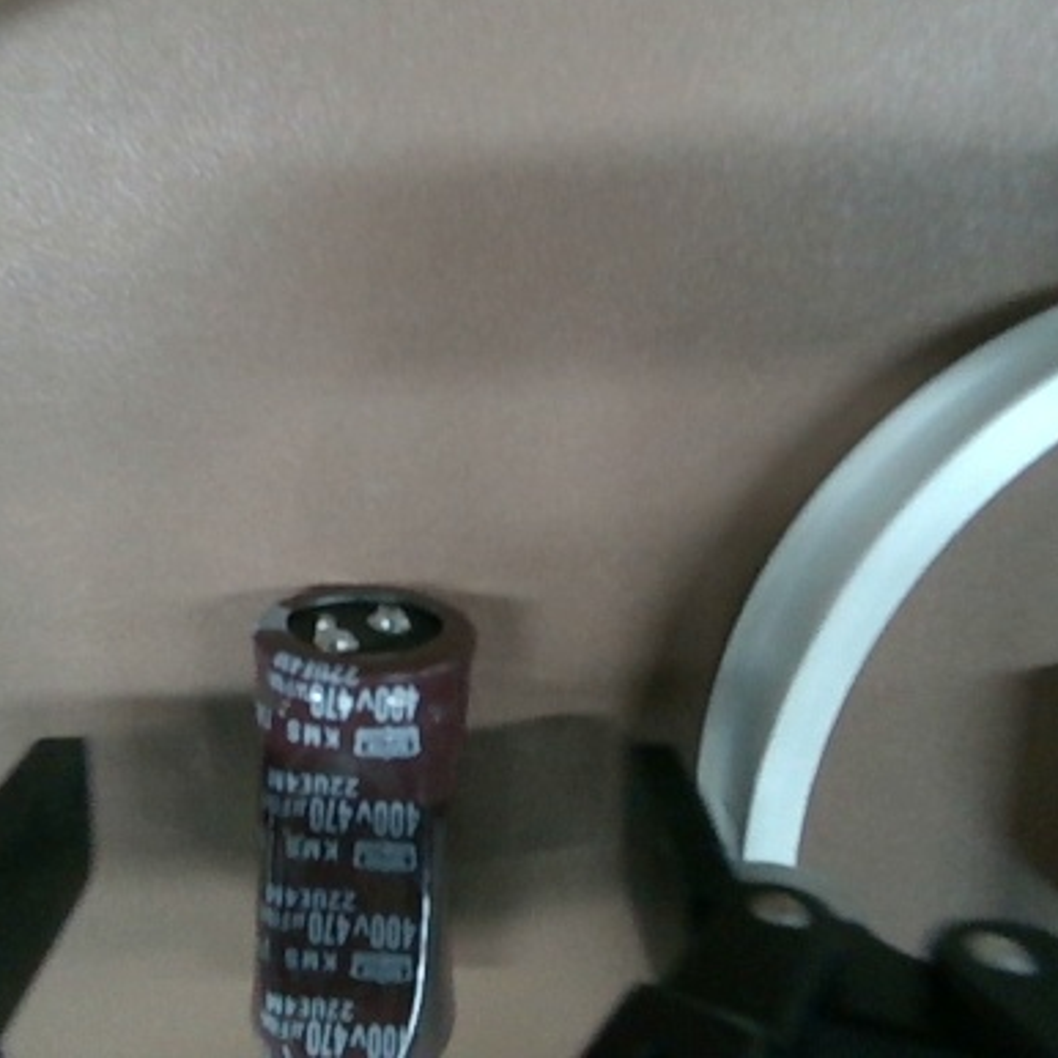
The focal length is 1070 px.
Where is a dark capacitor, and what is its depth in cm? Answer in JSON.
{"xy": [354, 798], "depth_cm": 13.4}
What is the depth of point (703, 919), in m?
0.114
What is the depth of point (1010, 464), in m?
0.127
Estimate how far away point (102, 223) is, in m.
0.148
